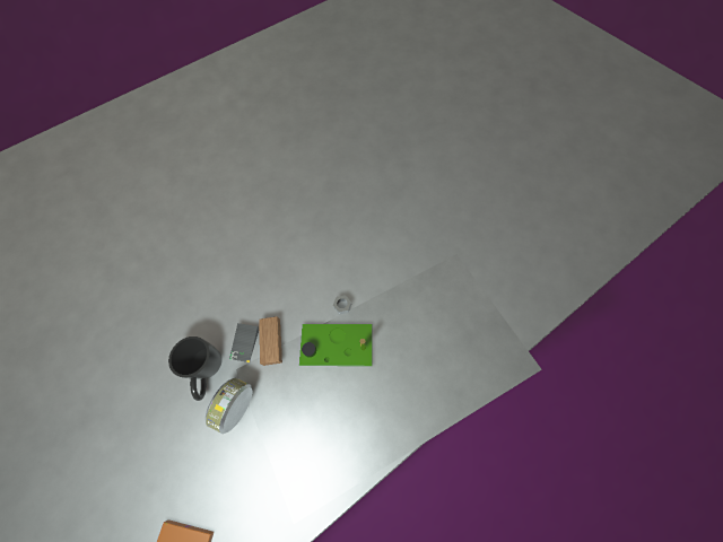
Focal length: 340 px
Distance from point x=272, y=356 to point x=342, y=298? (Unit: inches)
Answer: 6.7
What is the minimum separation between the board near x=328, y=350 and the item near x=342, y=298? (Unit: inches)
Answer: 0.9
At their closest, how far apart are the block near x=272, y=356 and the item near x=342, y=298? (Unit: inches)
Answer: 4.3
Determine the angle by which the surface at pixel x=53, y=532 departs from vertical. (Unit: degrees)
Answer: 90
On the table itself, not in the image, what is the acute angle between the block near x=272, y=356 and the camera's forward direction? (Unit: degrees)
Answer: 4
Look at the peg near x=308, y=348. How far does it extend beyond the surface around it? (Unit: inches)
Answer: 0.7
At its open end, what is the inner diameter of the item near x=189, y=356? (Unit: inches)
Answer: 2.4
